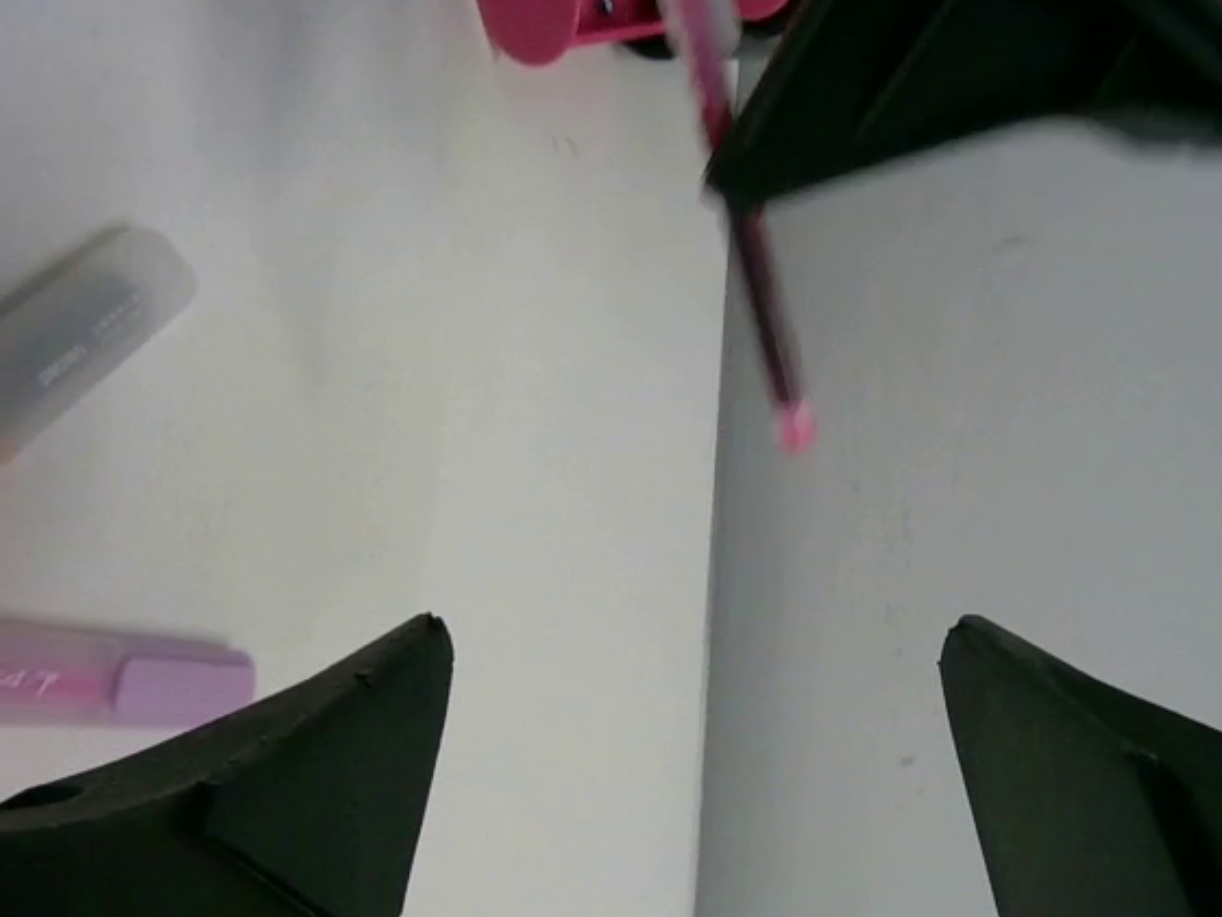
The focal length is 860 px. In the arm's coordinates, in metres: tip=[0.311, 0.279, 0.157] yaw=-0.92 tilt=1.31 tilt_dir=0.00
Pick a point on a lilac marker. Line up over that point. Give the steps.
Lilac marker: pixel (59, 674)
Going straight down, the gripper lands at: (66, 607)
Offset right in the picture ≈ -0.007 m
Offset up in the picture ≈ -0.015 m
Picture right, in the arm's axes = (cos(yaw), sin(yaw)) = (cos(-0.92), sin(-0.92)) = (0.606, -0.796)
Picture up, in the arm's axes = (-sin(yaw), cos(yaw)) = (0.796, 0.606)
Move = offset right × picture right + offset up × picture up = -0.007 × (0.606, -0.796) + (-0.015) × (0.796, 0.606) = (-0.016, -0.004) m
Goal = tip + move = (0.311, 0.279) + (-0.016, -0.004) = (0.295, 0.275) m
Distance to move = √((-0.016)² + (-0.004)²) = 0.016 m
Lined up before moving (within 0.02 m)? 0.016 < 0.02, so yes
